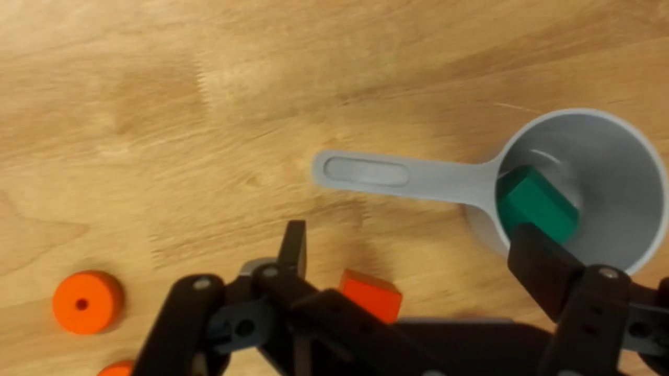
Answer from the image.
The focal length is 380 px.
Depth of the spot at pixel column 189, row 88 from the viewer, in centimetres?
23.7 centimetres.
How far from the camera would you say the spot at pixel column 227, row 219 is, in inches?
9.3 inches.
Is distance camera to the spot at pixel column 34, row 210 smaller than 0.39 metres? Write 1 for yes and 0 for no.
1
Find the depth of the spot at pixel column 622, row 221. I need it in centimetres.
20.2 centimetres.
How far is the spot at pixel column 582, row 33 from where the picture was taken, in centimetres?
24.3 centimetres.
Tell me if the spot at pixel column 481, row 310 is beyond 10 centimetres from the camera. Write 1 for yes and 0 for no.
1
